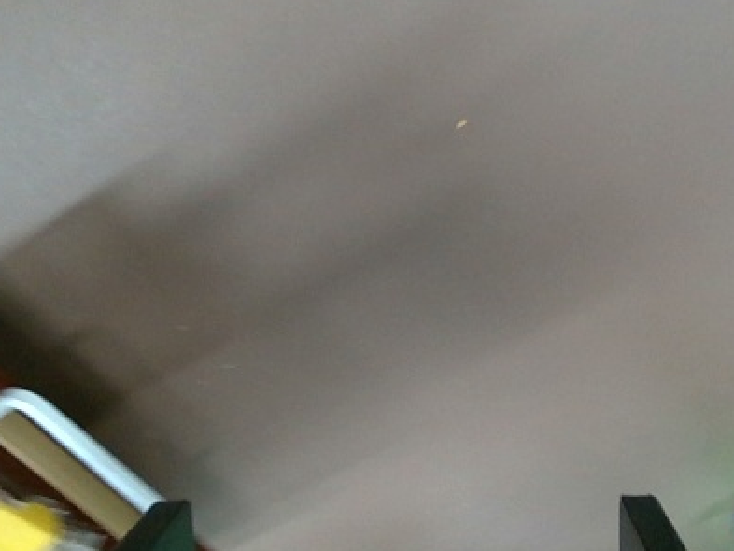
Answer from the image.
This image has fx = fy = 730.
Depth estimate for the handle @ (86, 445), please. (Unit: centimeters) 56.4 centimeters
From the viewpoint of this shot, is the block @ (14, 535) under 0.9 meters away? yes
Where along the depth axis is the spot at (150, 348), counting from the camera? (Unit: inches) 27.1 inches
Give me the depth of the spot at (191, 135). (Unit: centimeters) 57.4 centimeters
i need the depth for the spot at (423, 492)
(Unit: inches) 29.3 inches
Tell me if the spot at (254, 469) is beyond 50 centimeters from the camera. yes
